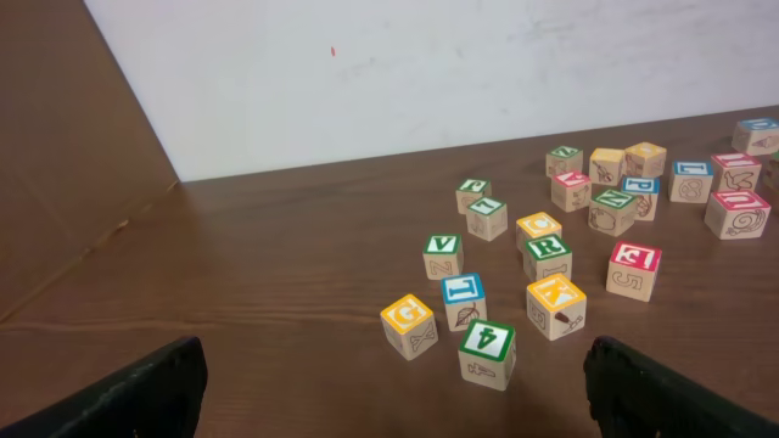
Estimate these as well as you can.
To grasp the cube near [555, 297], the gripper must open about 4.4 centimetres.
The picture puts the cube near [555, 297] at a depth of 27.6 centimetres.
